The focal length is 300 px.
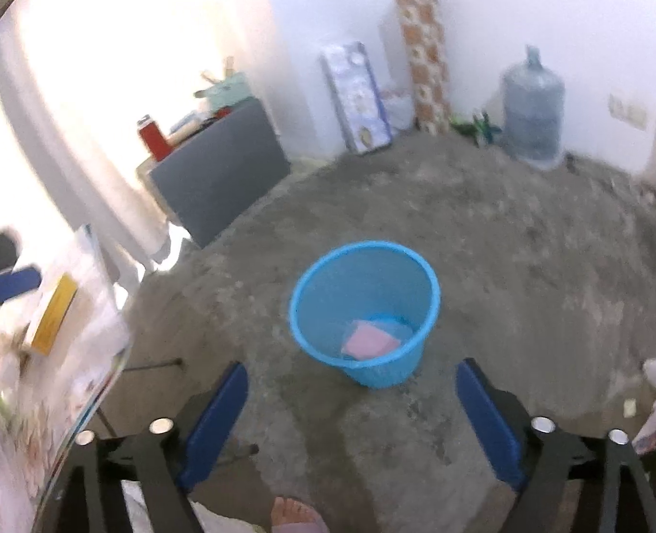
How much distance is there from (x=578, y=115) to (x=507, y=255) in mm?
789

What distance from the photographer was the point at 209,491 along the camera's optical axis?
1.627 feet

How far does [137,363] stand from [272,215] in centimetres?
72.3

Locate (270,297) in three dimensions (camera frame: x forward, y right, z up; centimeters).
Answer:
(82.4, -16.2, -8.4)

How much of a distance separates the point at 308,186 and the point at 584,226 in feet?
3.32

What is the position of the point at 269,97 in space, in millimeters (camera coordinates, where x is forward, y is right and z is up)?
(1148, -269, 747)

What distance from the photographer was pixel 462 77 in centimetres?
100.7

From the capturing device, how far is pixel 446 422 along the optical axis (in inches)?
18.92

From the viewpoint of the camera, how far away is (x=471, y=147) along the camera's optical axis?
1.06 metres

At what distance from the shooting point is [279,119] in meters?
1.22

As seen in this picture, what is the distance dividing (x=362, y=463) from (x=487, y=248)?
614 mm

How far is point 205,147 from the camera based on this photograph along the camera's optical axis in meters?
0.97

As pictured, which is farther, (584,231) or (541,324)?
(584,231)

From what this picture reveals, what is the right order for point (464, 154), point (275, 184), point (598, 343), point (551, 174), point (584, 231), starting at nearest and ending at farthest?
point (598, 343)
point (584, 231)
point (551, 174)
point (464, 154)
point (275, 184)

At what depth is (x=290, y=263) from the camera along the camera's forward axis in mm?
890

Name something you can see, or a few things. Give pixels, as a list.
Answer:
- water jug (533, 110)

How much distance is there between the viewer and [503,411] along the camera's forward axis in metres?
0.07

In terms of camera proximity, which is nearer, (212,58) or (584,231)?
(584,231)
